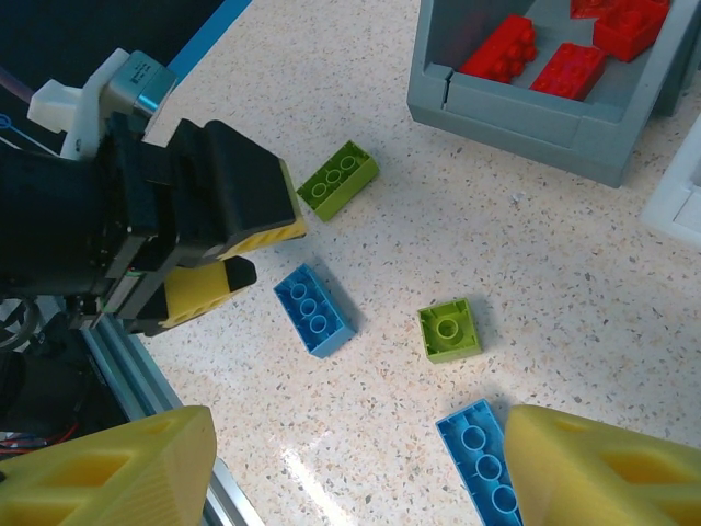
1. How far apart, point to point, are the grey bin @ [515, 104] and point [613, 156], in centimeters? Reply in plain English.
A string stretched from the grey bin @ [515, 104] to point [613, 156] would measure 6.5 centimetres.
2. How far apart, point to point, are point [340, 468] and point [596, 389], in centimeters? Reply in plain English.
A string stretched from point [340, 468] to point [596, 389] would measure 16.2 centimetres.
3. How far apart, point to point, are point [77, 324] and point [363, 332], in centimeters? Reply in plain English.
A string stretched from point [77, 324] to point [363, 332] would measure 17.6 centimetres.
